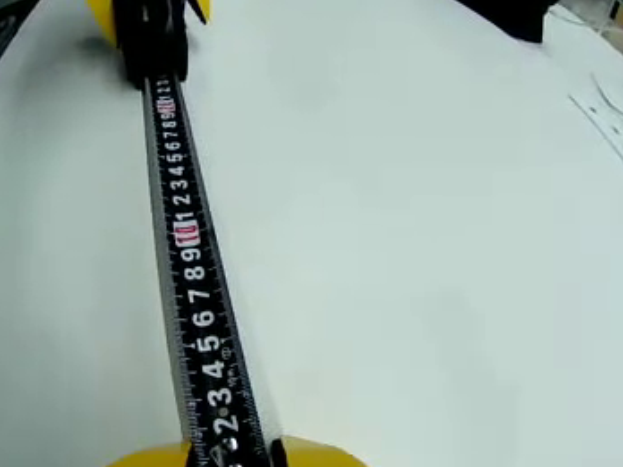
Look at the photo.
Comparing how far the surface at (97, 36) and the blade located at (192, 288) are from the camera, the farther is the surface at (97, 36).
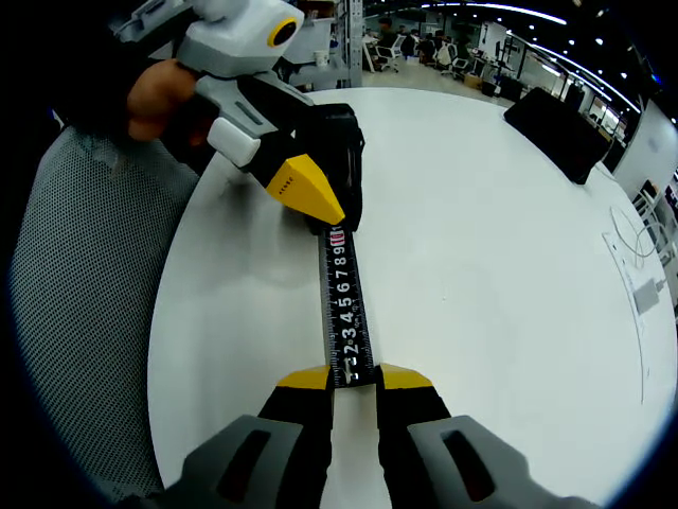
Comparing how far the surface at (382, 76) and the surface at (198, 411) are from the camera, the farther is the surface at (382, 76).
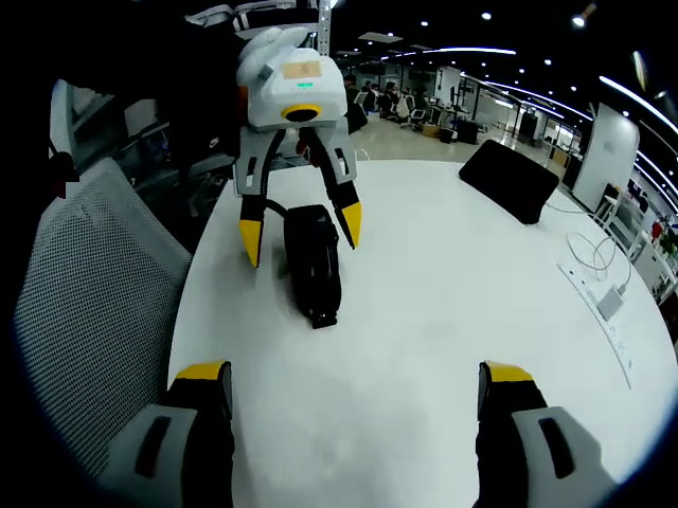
Comparing how far the surface at (492, 277) and the surface at (226, 340) are from the camera, the farther is the surface at (492, 277).
